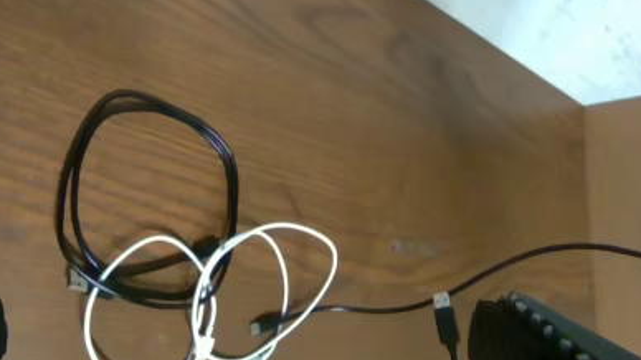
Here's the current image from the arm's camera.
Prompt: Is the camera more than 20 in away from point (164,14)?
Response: no

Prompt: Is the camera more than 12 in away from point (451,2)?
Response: yes

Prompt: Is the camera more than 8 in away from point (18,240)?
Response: yes

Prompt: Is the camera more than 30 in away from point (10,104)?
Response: no

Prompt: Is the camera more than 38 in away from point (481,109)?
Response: no

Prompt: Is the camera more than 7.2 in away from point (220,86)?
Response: yes

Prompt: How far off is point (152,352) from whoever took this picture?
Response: around 14.7 in

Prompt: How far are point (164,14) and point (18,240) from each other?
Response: around 7.8 in

